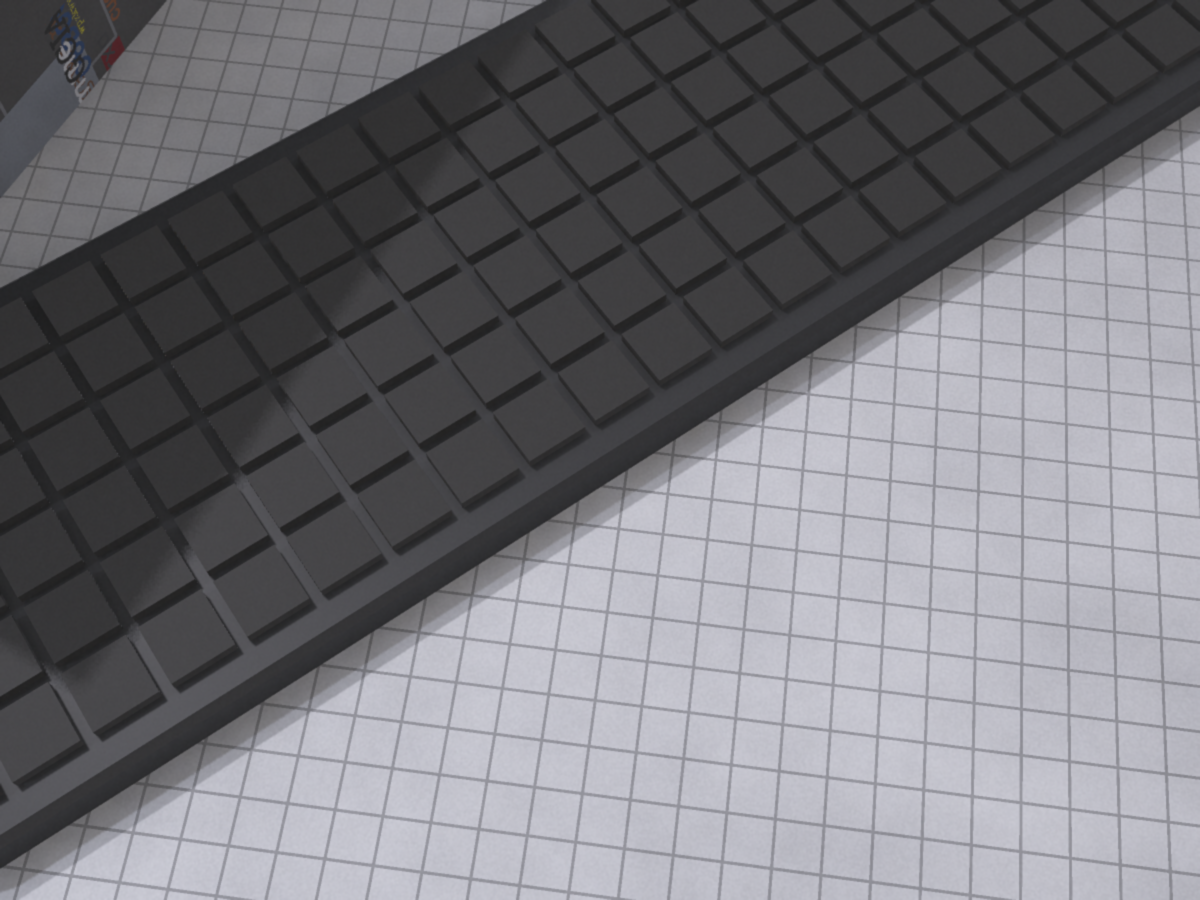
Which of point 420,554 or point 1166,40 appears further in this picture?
point 1166,40

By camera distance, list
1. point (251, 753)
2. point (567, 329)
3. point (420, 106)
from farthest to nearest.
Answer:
1. point (420, 106)
2. point (567, 329)
3. point (251, 753)

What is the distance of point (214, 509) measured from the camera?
342mm

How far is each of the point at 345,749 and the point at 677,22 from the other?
0.216 metres

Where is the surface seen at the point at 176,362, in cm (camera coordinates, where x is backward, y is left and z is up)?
(-35.9, 10.4, 2.1)

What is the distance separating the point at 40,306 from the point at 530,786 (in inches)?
6.79

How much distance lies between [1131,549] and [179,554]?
226 millimetres

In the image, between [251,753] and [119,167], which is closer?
[251,753]

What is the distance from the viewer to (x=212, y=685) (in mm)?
326

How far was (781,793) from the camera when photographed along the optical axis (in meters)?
0.330

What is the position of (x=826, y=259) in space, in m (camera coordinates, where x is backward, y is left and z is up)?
(-0.376, -0.058, 0.049)

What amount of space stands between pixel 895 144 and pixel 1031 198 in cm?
3.8

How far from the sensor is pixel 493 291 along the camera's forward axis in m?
0.369

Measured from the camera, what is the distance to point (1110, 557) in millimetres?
355

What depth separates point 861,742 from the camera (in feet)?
1.098

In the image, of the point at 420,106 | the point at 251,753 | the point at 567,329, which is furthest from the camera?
the point at 420,106

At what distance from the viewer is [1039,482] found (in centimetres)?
36.4

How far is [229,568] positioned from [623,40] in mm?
182

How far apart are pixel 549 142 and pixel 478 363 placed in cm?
7.0

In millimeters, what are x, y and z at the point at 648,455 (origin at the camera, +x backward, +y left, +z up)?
(-364, -12, -1)

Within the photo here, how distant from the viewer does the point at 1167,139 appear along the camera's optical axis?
0.411 metres

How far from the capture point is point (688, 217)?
37.8 centimetres
